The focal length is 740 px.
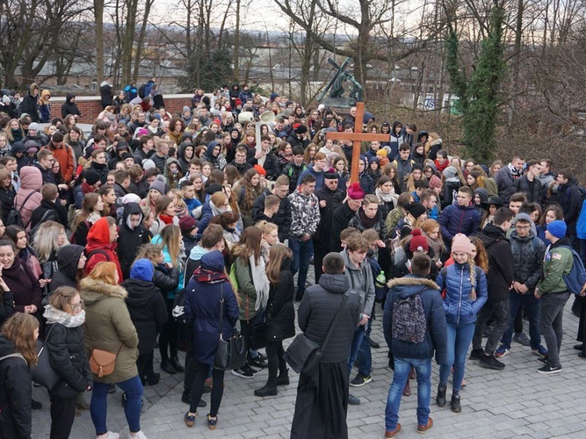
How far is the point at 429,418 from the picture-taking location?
23.2 feet

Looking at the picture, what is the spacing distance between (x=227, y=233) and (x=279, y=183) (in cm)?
151

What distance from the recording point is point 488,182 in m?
11.7

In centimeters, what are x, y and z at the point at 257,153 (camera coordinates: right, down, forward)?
(-62, -118, 1316)

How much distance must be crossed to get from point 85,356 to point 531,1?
27.4 metres

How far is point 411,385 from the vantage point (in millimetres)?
8018

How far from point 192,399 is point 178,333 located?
1549mm

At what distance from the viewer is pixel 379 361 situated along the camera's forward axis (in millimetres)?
8564

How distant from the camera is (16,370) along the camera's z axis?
5383mm

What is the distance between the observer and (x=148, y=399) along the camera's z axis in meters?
7.35

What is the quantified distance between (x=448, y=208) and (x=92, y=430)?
540 cm

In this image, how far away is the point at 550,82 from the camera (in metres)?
23.7

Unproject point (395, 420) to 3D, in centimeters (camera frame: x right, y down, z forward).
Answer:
(94, 184, 679)

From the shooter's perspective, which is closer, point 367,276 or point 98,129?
point 367,276

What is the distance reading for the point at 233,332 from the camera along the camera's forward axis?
6.96 meters

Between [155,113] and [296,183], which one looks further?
[155,113]

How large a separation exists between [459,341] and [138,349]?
3118 millimetres

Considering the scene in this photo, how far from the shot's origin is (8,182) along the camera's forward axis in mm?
9384

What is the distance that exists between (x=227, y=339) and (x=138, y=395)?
95cm

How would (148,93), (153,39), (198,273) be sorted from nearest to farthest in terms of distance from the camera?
(198,273) → (148,93) → (153,39)

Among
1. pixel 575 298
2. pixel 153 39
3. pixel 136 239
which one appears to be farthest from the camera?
pixel 153 39

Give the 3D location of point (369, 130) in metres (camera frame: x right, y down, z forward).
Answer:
(1.65, -1.93, 16.00)
